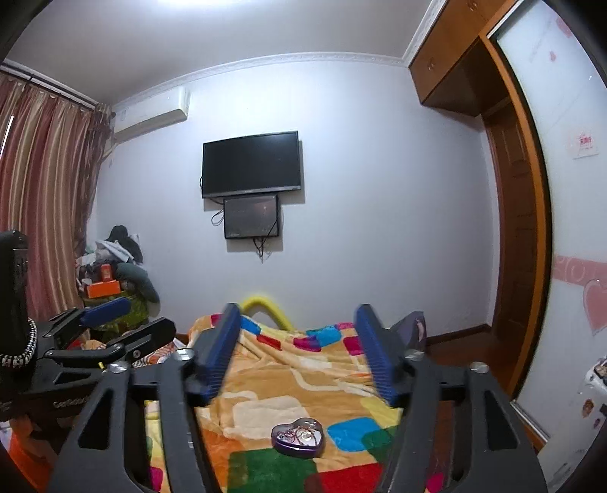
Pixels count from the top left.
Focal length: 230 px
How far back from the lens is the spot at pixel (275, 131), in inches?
63.0 in

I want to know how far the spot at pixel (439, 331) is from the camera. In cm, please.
163.4 cm

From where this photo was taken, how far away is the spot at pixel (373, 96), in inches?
60.2 in

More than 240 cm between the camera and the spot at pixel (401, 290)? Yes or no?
no

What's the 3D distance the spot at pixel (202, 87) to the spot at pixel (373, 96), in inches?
58.6 in

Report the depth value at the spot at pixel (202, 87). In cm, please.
160.1 cm

